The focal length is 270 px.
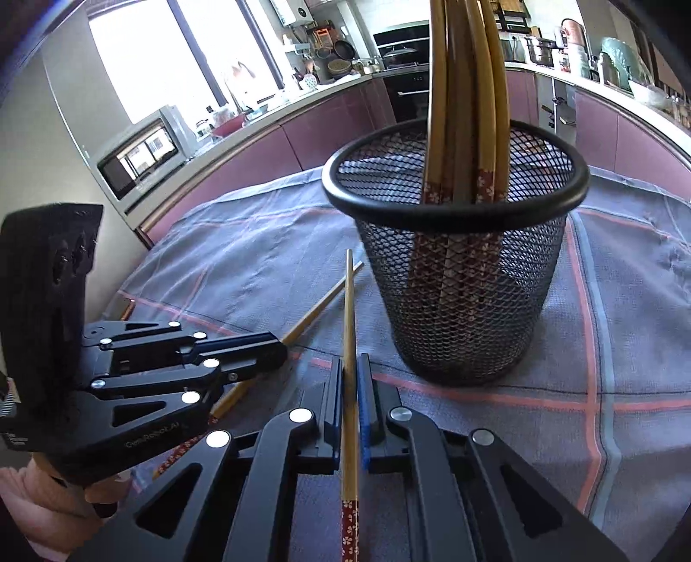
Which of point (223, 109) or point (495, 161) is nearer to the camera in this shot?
point (495, 161)

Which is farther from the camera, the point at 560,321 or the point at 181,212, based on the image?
the point at 181,212

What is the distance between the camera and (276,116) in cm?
87.7

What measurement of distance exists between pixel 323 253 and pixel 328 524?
0.190m

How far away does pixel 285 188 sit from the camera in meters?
0.327

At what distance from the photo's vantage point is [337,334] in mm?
159

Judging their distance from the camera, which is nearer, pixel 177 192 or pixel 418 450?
pixel 418 450

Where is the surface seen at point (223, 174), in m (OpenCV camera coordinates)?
(-0.399, -0.404, 0.723)

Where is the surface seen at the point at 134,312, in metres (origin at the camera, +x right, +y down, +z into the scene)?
(-0.300, 0.019, 0.284)

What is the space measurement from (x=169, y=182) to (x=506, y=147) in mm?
789

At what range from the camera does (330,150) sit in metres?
1.263

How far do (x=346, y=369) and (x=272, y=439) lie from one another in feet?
0.180

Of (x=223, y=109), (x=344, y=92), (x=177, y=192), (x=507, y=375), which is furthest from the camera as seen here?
(x=344, y=92)

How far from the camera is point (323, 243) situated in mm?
225

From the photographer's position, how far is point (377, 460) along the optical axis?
0.067m

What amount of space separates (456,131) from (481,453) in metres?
0.112

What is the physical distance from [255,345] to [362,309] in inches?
2.69

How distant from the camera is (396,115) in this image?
1837 millimetres

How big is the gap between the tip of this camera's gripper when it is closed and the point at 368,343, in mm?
25

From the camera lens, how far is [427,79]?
58.10 inches

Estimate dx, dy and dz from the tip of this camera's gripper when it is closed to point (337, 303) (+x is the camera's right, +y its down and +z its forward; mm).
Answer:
(-7, -33, 46)

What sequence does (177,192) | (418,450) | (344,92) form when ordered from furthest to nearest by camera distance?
(344,92)
(177,192)
(418,450)

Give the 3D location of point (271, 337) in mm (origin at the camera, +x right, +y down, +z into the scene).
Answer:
(-46, 23, 157)

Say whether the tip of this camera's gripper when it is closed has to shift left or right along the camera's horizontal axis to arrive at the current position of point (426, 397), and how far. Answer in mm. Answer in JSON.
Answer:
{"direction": "right", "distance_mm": 37}

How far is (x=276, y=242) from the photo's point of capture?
24.9cm

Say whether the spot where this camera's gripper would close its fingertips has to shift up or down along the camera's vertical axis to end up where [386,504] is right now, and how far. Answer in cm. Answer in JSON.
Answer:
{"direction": "down", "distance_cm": 5.3}

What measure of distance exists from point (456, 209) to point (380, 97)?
7.841 ft
